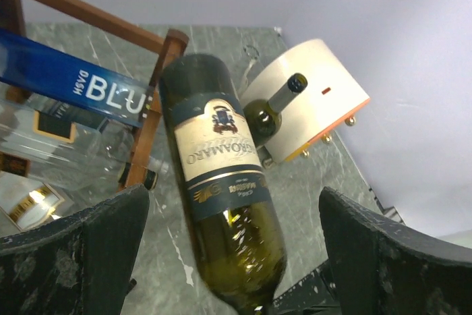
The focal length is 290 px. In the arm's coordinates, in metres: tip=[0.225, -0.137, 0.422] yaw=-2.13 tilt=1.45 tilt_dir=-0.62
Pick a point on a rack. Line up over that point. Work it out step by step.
Rack: at (170, 50)
Spot straight below the gripper: (116, 283)
Error right in the image: about -0.026 m, after correcting for the viewing angle (in raw pixels, the point is right of the landing spot)
Error up in the image: about 0.248 m
Image right, in the arm's axes = (cos(yaw), sin(yaw)) = (cos(-2.13), sin(-2.13)) = (-0.531, -0.848)
Image up, in the arm's axes = (-sin(yaw), cos(yaw)) = (0.848, -0.531)
Move = error right * image right + error up * image up = -0.026 * (-0.531, -0.848) + 0.248 * (0.848, -0.531) = (0.224, -0.110) m
New position = tip + move = (0.225, -0.137) + (0.224, -0.110) = (0.449, -0.247) m
Length of the move = sqrt(0.224^2 + (-0.110)^2) = 0.250 m
Lined up before moving (within 0.02 m)? 0.250 >= 0.02, so no
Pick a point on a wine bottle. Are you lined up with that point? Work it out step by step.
Wine bottle: at (236, 237)
Spot straight below the gripper: (116, 283)
Error right in the image: about 0.034 m
Error up in the image: about -0.005 m, after correcting for the viewing angle (in raw pixels, the point is above the landing spot)
Image right, in the arm's axes = (cos(yaw), sin(yaw)) = (cos(-2.13), sin(-2.13)) = (-0.531, -0.848)
Image up, in the arm's axes = (-sin(yaw), cos(yaw)) = (0.848, -0.531)
Move = error right * image right + error up * image up = 0.034 * (-0.531, -0.848) + (-0.005) * (0.848, -0.531) = (-0.022, -0.026) m
New position = tip + move = (0.225, -0.137) + (-0.022, -0.026) = (0.203, -0.163) m
Length of the move = sqrt((-0.022)^2 + (-0.026)^2) = 0.034 m
Lined up (within 0.02 m)? 0.034 >= 0.02, so no
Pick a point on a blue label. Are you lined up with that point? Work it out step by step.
Blue label: at (2, 55)
Spot straight below the gripper: (116, 283)
Error right in the image: about -0.203 m
Error up in the image: about 0.209 m
Image right, in the arm's axes = (cos(yaw), sin(yaw)) = (cos(-2.13), sin(-2.13)) = (-0.531, -0.848)
Image up, in the arm's axes = (-sin(yaw), cos(yaw)) = (0.848, -0.531)
Move = error right * image right + error up * image up = -0.203 * (-0.531, -0.848) + 0.209 * (0.848, -0.531) = (0.285, 0.061) m
New position = tip + move = (0.225, -0.137) + (0.285, 0.061) = (0.510, -0.076) m
Length of the move = sqrt(0.285^2 + 0.061^2) = 0.291 m
Lined up (within 0.02 m)? 0.291 >= 0.02, so no
